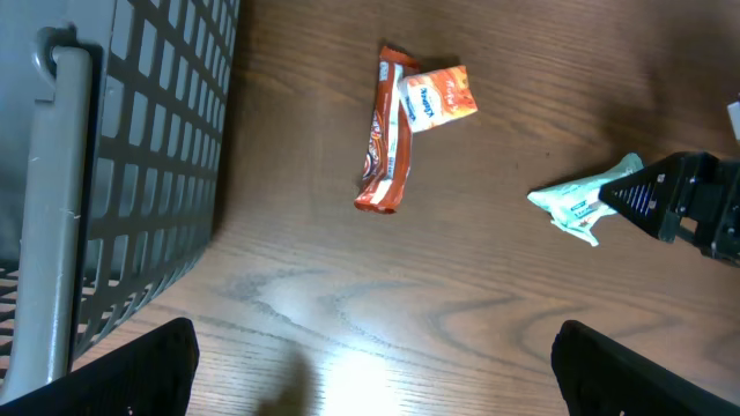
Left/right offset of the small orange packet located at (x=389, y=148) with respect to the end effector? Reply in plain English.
The arm's lateral step to align the jaws with the small orange packet located at (x=389, y=148) is 1.6 cm to the right.
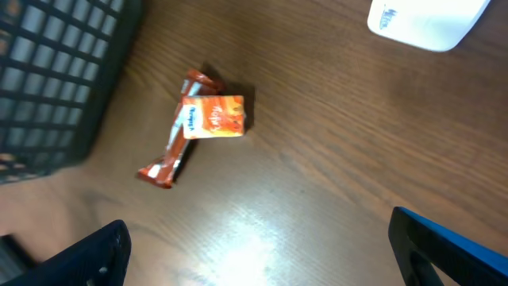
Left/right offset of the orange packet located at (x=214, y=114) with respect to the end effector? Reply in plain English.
The arm's lateral step to align the jaws with the orange packet located at (x=214, y=114) is 4.6 cm to the left.
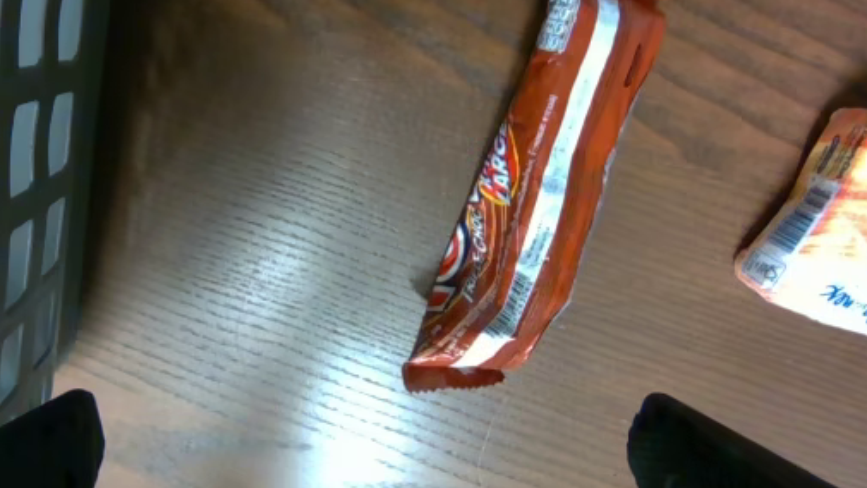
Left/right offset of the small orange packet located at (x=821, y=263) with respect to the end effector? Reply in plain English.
The arm's lateral step to align the jaws with the small orange packet located at (x=821, y=263) is 16.7 cm to the right.
